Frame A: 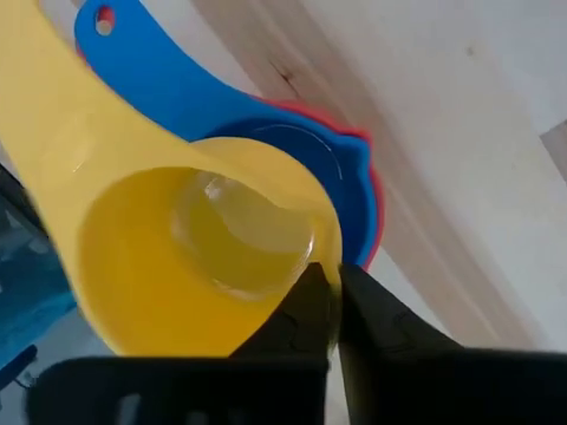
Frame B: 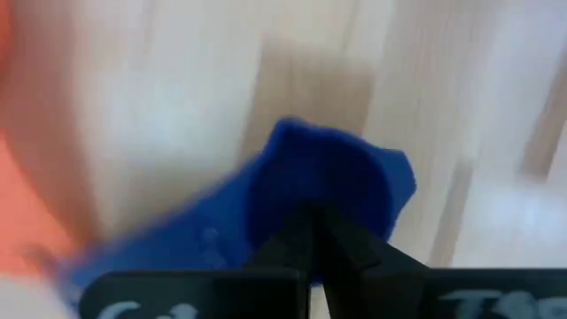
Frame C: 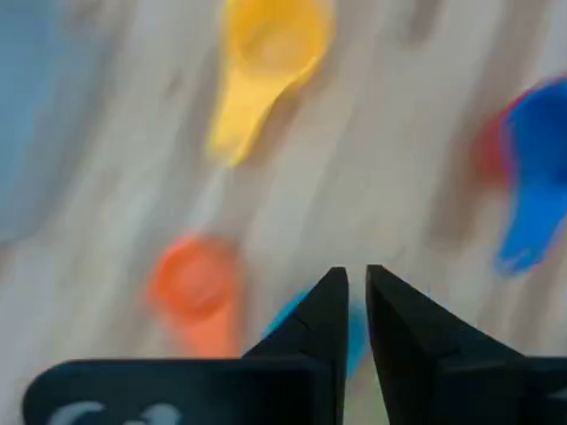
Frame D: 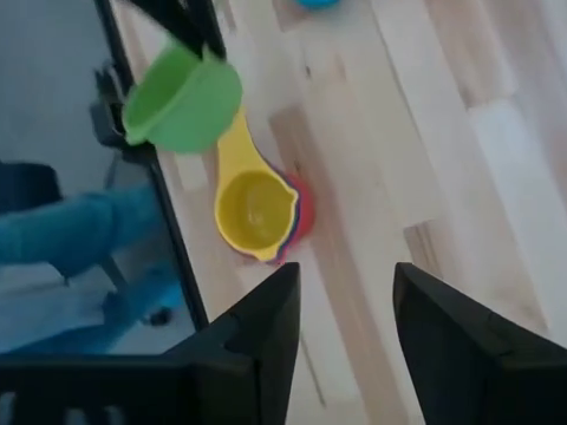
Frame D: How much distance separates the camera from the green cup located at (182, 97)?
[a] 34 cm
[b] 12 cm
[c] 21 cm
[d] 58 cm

c

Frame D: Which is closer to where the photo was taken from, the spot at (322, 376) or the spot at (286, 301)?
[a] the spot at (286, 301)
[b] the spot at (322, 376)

a

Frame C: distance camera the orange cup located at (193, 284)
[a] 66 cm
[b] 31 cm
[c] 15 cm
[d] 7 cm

b

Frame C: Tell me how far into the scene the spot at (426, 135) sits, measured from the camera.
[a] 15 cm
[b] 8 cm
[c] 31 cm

c

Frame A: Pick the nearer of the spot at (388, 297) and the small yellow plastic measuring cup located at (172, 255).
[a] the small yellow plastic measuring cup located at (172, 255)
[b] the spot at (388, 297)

b

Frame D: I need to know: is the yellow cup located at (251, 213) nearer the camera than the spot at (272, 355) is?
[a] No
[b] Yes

a

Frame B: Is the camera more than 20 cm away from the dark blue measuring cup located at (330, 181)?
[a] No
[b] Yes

a

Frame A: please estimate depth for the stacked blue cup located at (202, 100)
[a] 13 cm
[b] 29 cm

a

